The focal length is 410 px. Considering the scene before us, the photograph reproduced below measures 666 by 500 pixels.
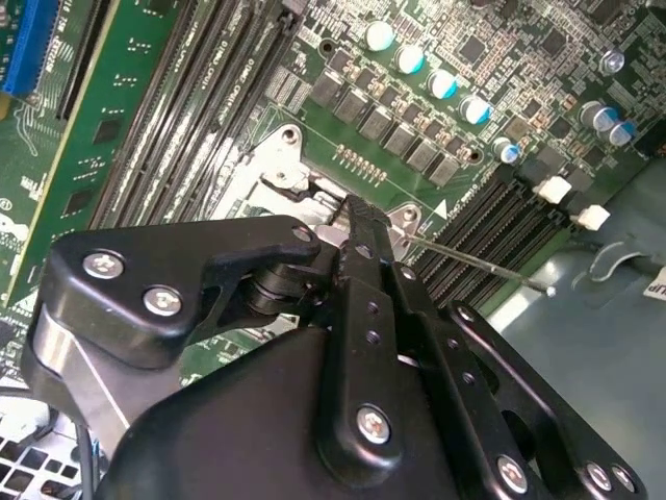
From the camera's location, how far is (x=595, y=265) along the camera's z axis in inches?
6.09

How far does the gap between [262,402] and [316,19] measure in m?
0.119

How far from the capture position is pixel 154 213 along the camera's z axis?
16.4cm

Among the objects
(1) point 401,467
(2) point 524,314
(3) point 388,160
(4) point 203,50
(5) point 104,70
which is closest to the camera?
(1) point 401,467

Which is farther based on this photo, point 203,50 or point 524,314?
point 524,314

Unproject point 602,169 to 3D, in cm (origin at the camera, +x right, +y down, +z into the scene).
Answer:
(10.3, -3.0, 15.6)

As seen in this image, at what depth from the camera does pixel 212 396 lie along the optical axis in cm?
6.1

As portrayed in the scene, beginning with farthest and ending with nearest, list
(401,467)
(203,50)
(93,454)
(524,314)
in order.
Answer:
1. (93,454)
2. (524,314)
3. (203,50)
4. (401,467)

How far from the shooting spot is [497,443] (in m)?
0.070

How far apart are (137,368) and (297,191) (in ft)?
0.335

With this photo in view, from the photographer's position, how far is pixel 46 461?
0.249 metres

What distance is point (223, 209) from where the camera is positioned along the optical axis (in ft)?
0.536

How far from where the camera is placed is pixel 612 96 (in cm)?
14.3

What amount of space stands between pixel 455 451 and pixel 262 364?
36 millimetres

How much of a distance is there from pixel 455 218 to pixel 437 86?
54 mm

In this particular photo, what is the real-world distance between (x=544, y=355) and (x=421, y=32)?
127 millimetres

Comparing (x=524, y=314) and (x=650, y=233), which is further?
(x=524, y=314)

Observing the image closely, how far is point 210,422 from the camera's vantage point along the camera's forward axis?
0.188ft

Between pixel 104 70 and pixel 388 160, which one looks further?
pixel 388 160

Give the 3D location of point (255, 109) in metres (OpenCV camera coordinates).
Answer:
(-0.027, -0.049, 0.146)

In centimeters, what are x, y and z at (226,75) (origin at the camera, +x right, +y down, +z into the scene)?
(-3.5, -5.8, 13.9)

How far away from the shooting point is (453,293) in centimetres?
18.1

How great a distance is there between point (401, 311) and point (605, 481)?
2.12 inches
